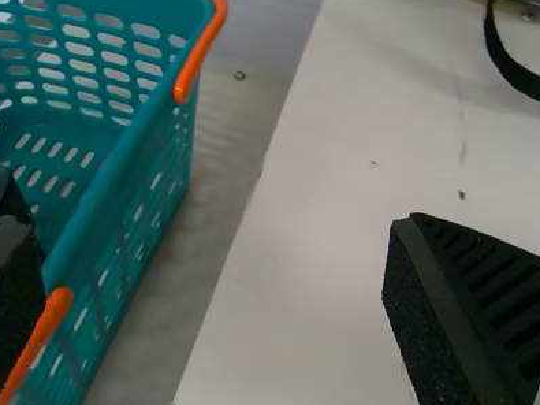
- Figure out whether the spot at (346, 326) or the spot at (473, 322) is nearer the camera.
= spot at (473, 322)
- How far is the spot at (187, 56) from where the picture was taken, in inches? A rough figure will do. Just the number.
= 12
- What's the z-distance of the spot at (527, 211) from the camera, in inches? A rough figure will do. Just the number.
= 14
- delta depth the spot at (183, 341) vs the spot at (2, 227), in inches? A rough figure will do. Just the number.
= 12
- Need depth of the spot at (424, 15) from the camera. Answer in inches. A rough figure will do. Just the number.
= 18
